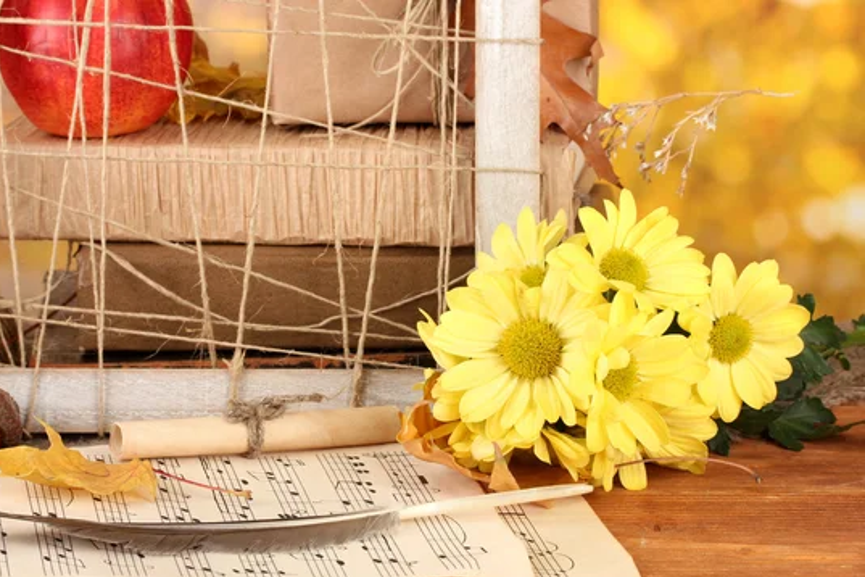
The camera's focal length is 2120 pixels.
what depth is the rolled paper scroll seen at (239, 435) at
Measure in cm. 78.9
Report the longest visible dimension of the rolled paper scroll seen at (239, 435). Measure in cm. 10.7
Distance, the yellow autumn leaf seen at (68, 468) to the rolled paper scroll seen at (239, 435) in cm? 7.4
